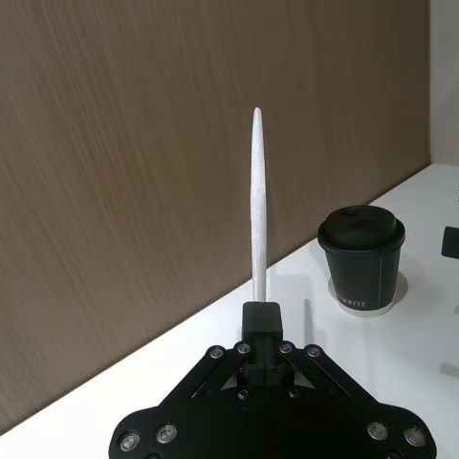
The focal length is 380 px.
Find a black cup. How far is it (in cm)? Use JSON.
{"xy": [360, 238], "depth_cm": 37.0}
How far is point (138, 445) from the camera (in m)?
0.108
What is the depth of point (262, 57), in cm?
45.8
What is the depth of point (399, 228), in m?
0.383
